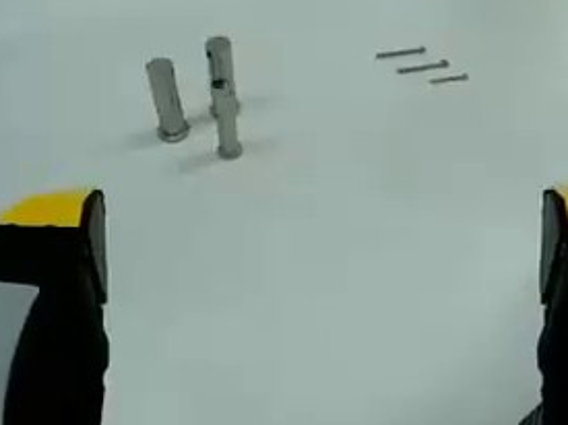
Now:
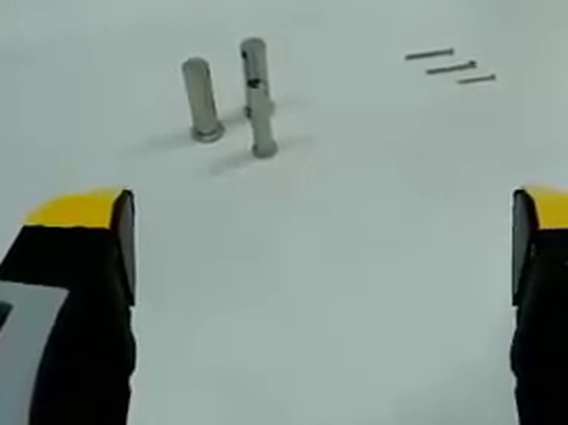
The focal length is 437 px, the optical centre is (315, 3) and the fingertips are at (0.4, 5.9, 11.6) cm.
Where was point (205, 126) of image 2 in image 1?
[171, 126]
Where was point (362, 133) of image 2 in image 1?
[331, 133]
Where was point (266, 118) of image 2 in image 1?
[232, 119]
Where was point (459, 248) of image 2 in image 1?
[434, 252]
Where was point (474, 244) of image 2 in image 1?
[448, 248]
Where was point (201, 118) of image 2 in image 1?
[167, 118]
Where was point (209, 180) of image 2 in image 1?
[178, 178]
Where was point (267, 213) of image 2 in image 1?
[235, 214]
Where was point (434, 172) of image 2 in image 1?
[406, 174]
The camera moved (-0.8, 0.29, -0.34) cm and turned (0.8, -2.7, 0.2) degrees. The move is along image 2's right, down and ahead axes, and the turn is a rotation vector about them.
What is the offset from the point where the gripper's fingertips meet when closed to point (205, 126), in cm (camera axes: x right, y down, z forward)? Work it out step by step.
Match in image 1: (171, 126)
Lens distortion: too large to triangulate
Depth: about 31.3 cm
Right of the camera: about -8.3 cm
Down from the camera: about 9.3 cm
From the fingertips = (right, down, depth) - fingertips = (-8.3, 9.3, 31.3) - (0.4, 5.9, 11.6) = (-8.7, 3.4, 19.7) cm
Between the fingers? no
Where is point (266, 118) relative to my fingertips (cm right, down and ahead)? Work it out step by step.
Match in image 1: (232, 119)
Lens distortion: too large to triangulate
Depth: about 30.7 cm
Right of the camera: about -3.5 cm
Down from the camera: about 8.3 cm
From the fingertips = (right, down, depth) - fingertips = (-3.5, 8.3, 30.7) - (0.4, 5.9, 11.6) = (-3.9, 2.4, 19.1) cm
Between the fingers? no
